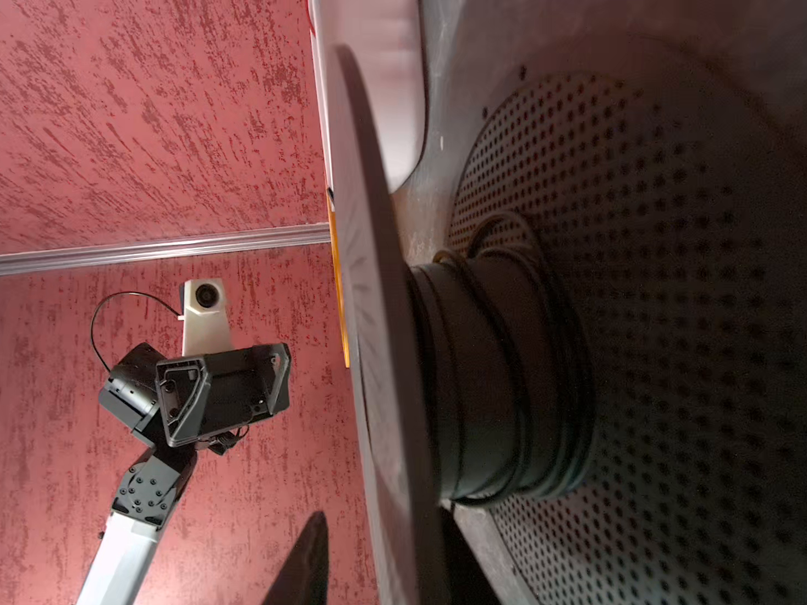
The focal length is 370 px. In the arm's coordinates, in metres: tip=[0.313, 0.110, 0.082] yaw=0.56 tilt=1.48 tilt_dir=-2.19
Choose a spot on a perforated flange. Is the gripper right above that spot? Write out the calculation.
Perforated flange: at (719, 544)
Spot straight below the gripper: (625, 500)
Offset right in the picture ≈ 0.014 m
Offset up in the picture ≈ 0.020 m, ignoring height (the point only appears below the landing spot because of the viewpoint)
Picture right, in the arm's axes = (cos(yaw), sin(yaw)) = (cos(0.56), sin(0.56)) = (0.847, 0.531)
Picture up, in the arm's axes = (-sin(yaw), cos(yaw)) = (-0.531, 0.847)
Move = offset right * picture right + offset up * picture up = 0.014 * (0.847, 0.531) + 0.020 * (-0.531, 0.847) = (0.001, 0.024) m
New position = tip + move = (0.313, 0.110) + (0.001, 0.024) = (0.314, 0.134) m
Distance to move = sqrt(0.001^2 + 0.024^2) = 0.024 m
Lined up (within 0.02 m)? 0.024 >= 0.02, so no
